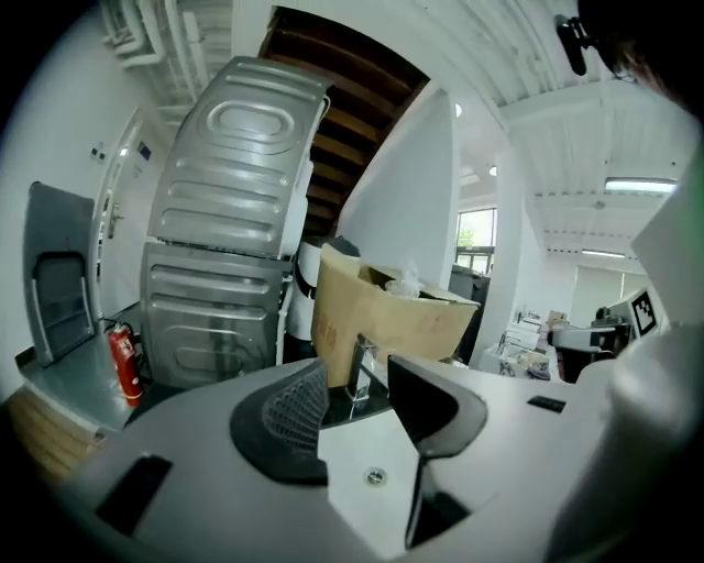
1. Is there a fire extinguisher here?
Yes, there is one on the left side.
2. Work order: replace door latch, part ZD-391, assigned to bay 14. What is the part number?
ZD-391
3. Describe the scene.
A gripper faces an open cardboard box in a white-walled indoor space. Large grey metal panels are stacked beside a wooden staircase, with a door at the left. On the right, the room opens onto a cluttered work area under ceiling lights.
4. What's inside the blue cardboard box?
The box is brown, with clear plastic showing at the top.
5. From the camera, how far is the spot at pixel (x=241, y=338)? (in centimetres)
Around 49.6 cm.
